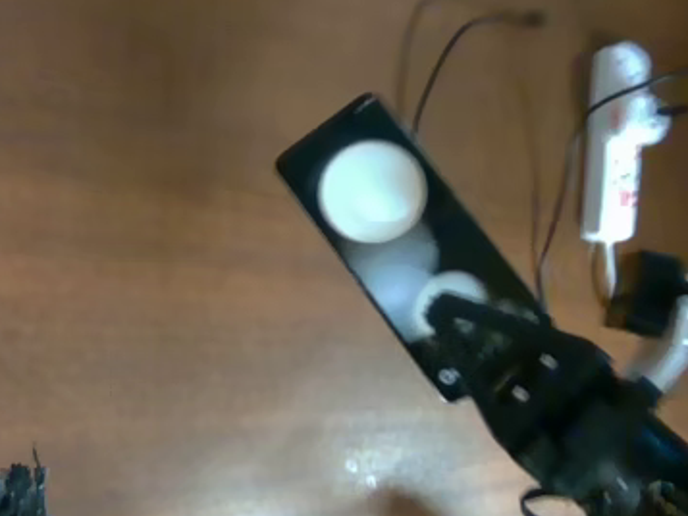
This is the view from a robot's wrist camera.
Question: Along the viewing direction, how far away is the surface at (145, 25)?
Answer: 43.4 cm

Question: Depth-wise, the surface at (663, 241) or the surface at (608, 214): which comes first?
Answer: The surface at (608, 214)

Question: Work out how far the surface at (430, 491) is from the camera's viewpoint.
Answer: 56.9 cm

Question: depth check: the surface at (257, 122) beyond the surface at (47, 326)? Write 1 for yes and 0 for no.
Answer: 1

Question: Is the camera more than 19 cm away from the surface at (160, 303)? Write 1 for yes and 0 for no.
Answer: 1

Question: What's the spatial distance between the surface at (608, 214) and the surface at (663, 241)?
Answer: 15.6 cm

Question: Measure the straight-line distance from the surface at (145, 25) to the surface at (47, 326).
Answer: 21.2 cm

